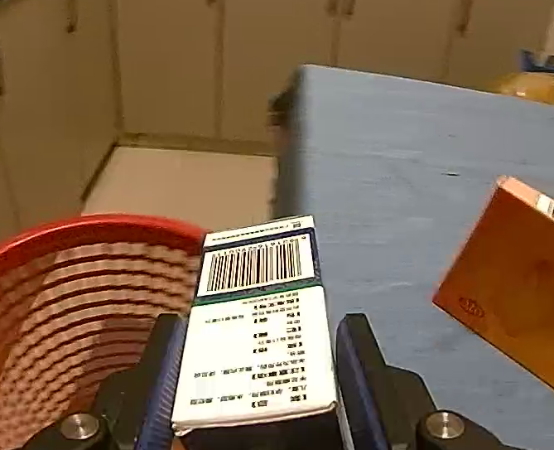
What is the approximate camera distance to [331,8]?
4.751ft

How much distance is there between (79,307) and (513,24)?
1596 millimetres

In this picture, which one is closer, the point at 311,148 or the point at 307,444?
the point at 307,444

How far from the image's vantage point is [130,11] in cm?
147.0

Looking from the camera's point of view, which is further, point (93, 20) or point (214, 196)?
point (214, 196)

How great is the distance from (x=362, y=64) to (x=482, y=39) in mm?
410

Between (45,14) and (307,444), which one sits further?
(45,14)

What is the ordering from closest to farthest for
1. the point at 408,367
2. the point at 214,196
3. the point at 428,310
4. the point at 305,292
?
the point at 305,292, the point at 408,367, the point at 428,310, the point at 214,196

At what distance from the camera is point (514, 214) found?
0.138 metres

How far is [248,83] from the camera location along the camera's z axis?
5.335 feet

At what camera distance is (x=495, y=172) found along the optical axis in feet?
1.630

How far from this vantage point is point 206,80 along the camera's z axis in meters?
1.625

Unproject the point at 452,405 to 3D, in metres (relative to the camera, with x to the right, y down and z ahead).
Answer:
(0.105, 0.109, 0.279)

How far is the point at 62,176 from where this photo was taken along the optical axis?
129.9 cm

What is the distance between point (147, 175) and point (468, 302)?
1.614m

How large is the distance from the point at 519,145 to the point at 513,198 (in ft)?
1.565

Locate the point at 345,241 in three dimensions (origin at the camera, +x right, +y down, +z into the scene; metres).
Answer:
(0.053, 0.013, 0.388)

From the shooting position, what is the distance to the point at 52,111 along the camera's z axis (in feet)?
3.818

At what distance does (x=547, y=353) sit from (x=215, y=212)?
145.4cm

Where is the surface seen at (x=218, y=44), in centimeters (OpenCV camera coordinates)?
(-18.6, -57.3, 154.0)

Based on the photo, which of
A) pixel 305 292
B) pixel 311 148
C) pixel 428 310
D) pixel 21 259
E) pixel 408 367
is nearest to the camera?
pixel 305 292

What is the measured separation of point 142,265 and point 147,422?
234mm

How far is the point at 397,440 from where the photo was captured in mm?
78
